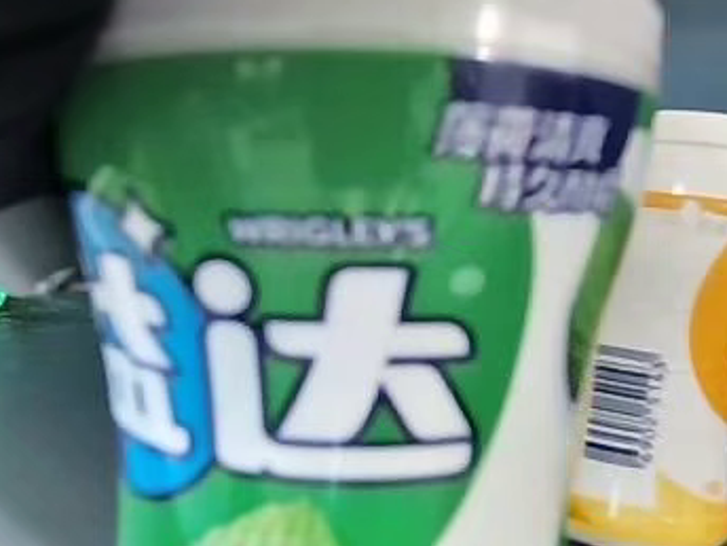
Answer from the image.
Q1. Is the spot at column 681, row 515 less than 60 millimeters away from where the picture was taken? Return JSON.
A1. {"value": false}

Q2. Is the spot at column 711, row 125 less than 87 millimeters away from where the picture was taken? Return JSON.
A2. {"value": false}

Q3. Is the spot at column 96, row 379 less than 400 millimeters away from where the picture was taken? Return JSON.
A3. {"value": true}

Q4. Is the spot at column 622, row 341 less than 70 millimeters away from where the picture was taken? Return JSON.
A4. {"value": false}

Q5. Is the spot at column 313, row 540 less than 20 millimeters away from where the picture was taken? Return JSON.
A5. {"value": false}

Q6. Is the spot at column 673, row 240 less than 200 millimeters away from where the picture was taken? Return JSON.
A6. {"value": true}

